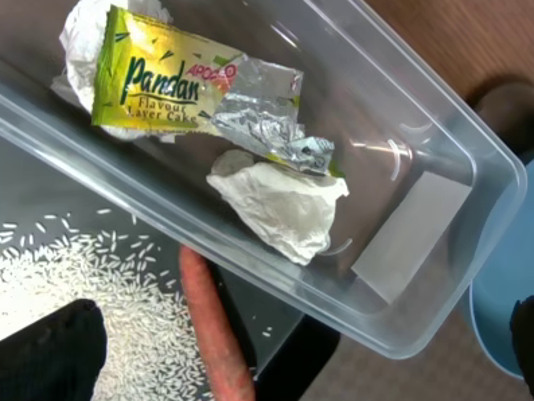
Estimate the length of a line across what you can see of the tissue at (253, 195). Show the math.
Actual span ≈ 8.1 cm
Edge pixels: (207, 178), (331, 226)
Apparent span = √((331 − 207)² + (226 − 178)²) = 133 px
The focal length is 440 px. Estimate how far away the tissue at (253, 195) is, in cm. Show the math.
Distance from the camera = focal length × actual span / apparent span = 440 × 8.1 / 133 = 26.8 cm
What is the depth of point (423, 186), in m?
0.32
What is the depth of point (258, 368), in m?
0.32
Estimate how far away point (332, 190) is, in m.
0.27
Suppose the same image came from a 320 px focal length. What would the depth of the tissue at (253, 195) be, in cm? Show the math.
Distance from the camera = focal length × actual span / apparent span = 320 × 8.1 / 133 = 19.5 cm
